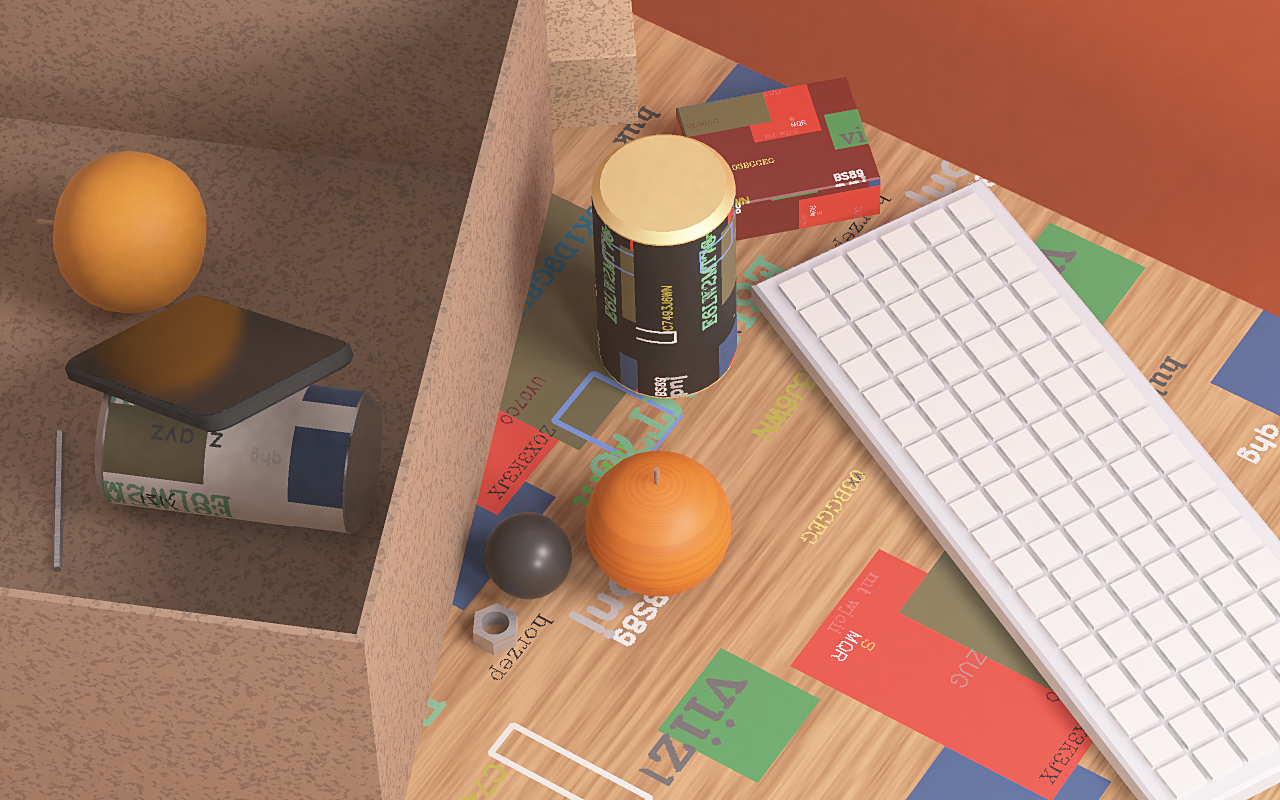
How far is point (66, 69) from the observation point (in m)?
2.448

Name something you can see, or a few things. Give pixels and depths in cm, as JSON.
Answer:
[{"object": "box", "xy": [790, 155], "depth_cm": 242.7}]

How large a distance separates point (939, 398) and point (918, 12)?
1.796ft

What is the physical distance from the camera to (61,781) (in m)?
2.210

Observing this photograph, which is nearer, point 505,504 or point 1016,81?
point 505,504

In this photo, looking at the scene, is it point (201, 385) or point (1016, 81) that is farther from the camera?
point (1016, 81)

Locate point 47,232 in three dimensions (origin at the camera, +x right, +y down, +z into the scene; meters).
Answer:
(-0.288, -0.081, 2.440)

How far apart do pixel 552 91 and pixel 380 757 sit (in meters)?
0.430

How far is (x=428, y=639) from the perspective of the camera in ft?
7.374

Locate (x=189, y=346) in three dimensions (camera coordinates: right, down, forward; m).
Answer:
(-0.204, -0.024, 2.278)

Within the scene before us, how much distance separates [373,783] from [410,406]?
0.260 m

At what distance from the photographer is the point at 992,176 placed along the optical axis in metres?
2.918

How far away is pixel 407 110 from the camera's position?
2.428 meters

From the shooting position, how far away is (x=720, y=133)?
7.994ft

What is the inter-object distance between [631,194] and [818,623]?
0.214 m

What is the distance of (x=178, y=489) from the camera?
2.294 m

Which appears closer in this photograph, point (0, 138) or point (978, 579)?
point (978, 579)

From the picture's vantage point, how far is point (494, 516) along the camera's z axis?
2.333 metres
